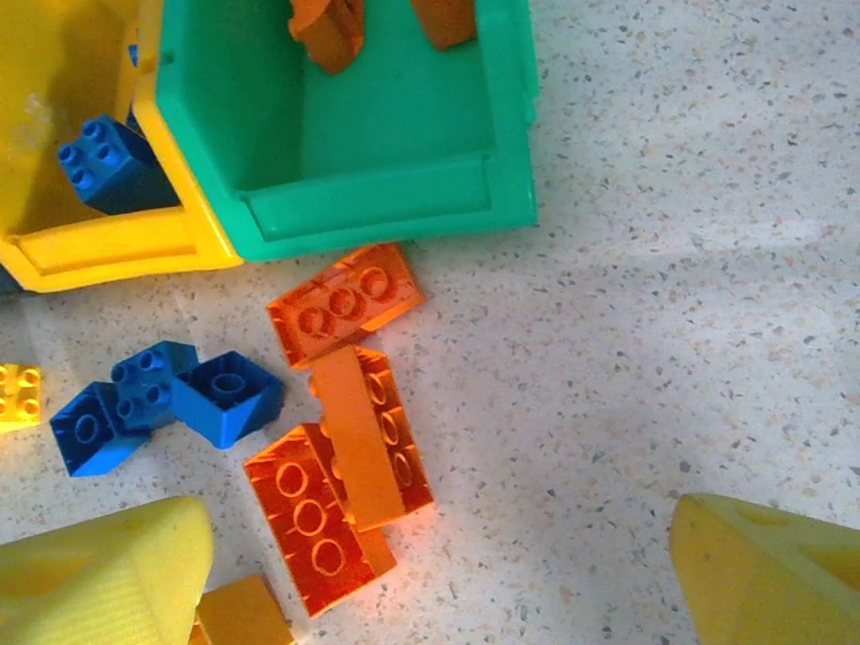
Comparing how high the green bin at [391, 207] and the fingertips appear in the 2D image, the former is higher.
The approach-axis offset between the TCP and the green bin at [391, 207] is 4.8in.
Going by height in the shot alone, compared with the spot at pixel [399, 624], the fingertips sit higher.
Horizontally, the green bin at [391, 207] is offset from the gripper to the left.
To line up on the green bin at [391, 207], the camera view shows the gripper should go up.
